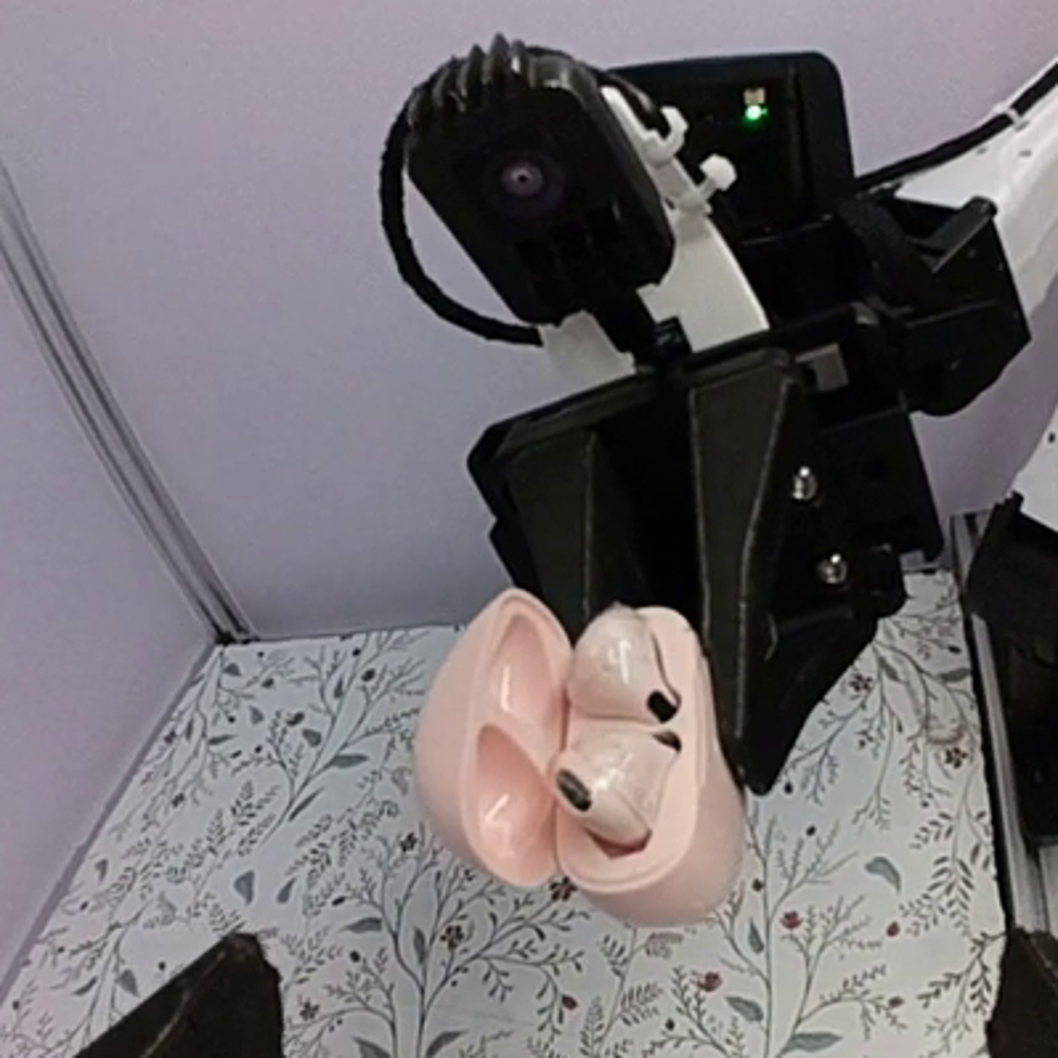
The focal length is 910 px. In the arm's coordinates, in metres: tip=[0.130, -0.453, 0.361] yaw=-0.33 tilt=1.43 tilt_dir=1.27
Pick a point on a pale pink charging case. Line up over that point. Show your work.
Pale pink charging case: pixel (497, 719)
Where the gripper would land: below the image
Error right in the image ≈ -0.017 m
Error up in the image ≈ 0.038 m
Image right, in the arm's axes = (cos(yaw), sin(yaw)) = (cos(-0.33), sin(-0.33)) = (0.946, -0.324)
Image up, in the arm's axes = (-sin(yaw), cos(yaw)) = (0.324, 0.946)
Move = error right × image right + error up × image up = -0.017 × (0.946, -0.324) + 0.038 × (0.324, 0.946) = (-0.004, 0.041) m
New position = tip + move = (0.130, -0.453) + (-0.004, 0.041) = (0.126, -0.412) m
Distance to move = √((-0.004)² + 0.041²) = 0.041 m
Lined up before the move (within 0.02 m)? 0.041 ≥ 0.02, so no
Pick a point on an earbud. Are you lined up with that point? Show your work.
Earbud: pixel (616, 658)
Where the gripper would land: below the image
Error right in the image ≈ 0.000 m
Error up in the image ≈ 0.047 m
Image right, in the arm's axes = (cos(yaw), sin(yaw)) = (cos(-0.33), sin(-0.33)) = (0.946, -0.324)
Image up, in the arm's axes = (-sin(yaw), cos(yaw)) = (0.324, 0.946)
Move = error right × image right + error up × image up = 0.000 × (0.946, -0.324) + 0.047 × (0.324, 0.946) = (0.015, 0.044) m
New position = tip + move = (0.130, -0.453) + (0.015, 0.044) = (0.145, -0.409) m
Distance to move = √(0.015² + 0.044²) = 0.046 m
Lined up (within 0.02 m)? 0.046 ≥ 0.02, so no
